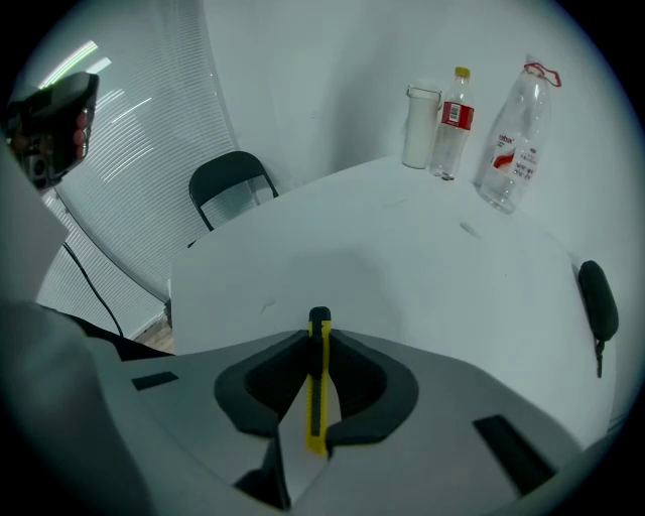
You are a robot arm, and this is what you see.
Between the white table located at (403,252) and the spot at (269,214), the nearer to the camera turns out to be the white table located at (403,252).
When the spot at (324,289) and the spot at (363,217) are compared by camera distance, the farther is the spot at (363,217).
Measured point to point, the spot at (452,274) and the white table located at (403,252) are 6.1 cm apart.
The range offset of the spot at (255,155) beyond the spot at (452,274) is 70.2 cm.
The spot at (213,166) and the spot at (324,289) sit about 99.3 cm from each other.
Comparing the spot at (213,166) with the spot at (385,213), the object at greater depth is the spot at (213,166).
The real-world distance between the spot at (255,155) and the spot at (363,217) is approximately 99.6 cm.
